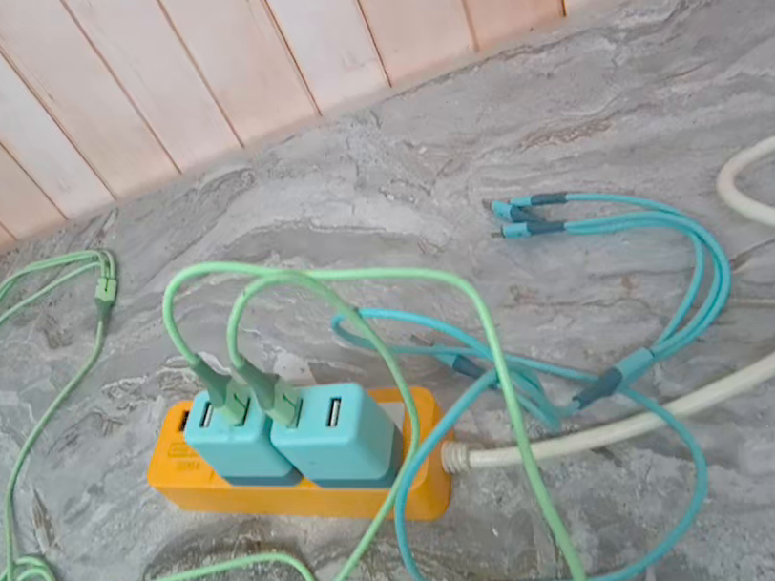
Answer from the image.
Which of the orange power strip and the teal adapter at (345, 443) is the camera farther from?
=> The orange power strip.
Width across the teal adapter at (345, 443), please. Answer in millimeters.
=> Approx. 51 millimetres.
